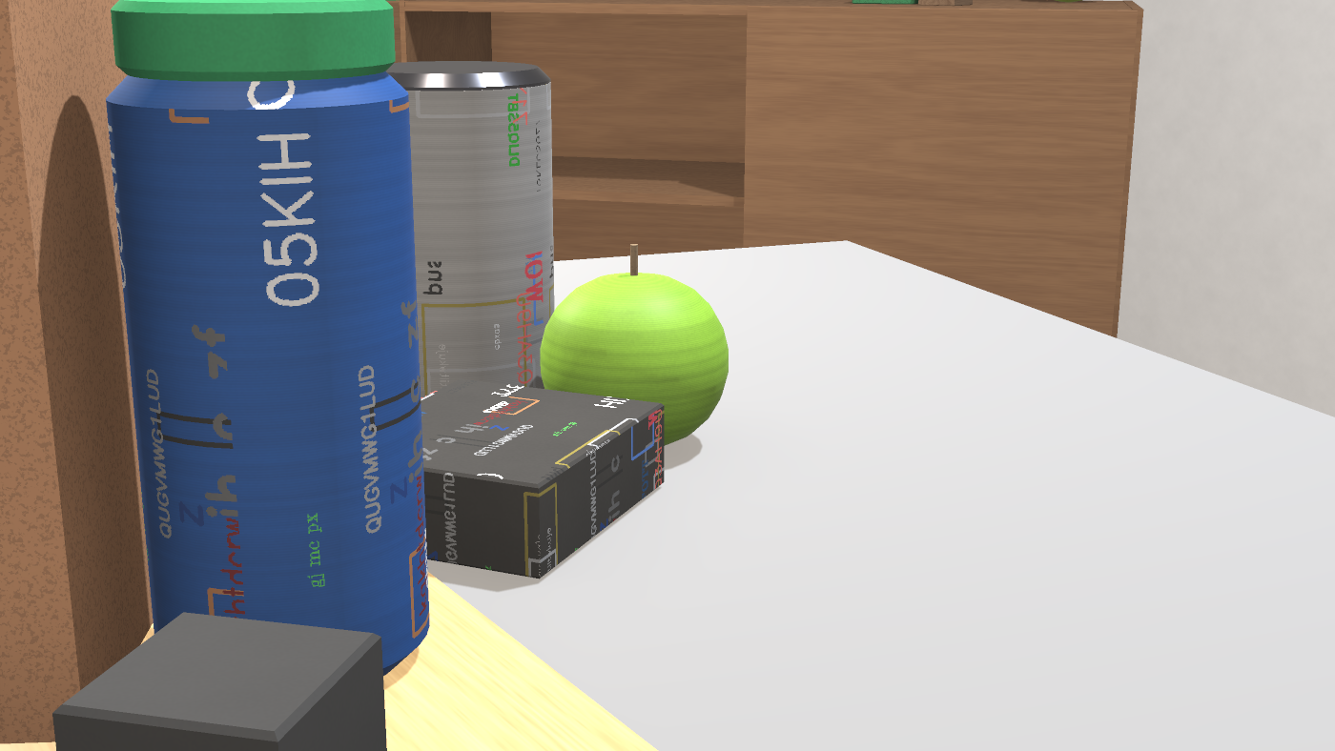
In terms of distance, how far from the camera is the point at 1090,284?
1.57m

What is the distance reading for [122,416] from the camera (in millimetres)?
359

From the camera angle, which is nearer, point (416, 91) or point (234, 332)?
point (234, 332)

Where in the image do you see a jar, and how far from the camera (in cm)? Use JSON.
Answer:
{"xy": [272, 312], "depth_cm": 31.4}

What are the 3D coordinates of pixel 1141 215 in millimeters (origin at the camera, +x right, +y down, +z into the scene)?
(1018, -343, 3358)

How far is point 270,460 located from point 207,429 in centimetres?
1.4

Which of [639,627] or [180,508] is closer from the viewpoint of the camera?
[180,508]

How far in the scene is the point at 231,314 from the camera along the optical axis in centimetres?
31.3

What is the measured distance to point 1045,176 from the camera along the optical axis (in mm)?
1557

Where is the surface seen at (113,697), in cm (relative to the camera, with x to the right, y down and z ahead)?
(-9.1, 5.3, 25.8)

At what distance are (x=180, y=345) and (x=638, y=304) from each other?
0.20 meters

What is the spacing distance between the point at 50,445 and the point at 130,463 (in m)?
0.06

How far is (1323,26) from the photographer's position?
115.08 inches

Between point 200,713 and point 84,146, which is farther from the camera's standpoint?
point 84,146

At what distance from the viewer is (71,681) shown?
32.2cm

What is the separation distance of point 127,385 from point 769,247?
544 mm

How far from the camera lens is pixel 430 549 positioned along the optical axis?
42.1 centimetres

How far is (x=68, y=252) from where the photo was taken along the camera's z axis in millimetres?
320
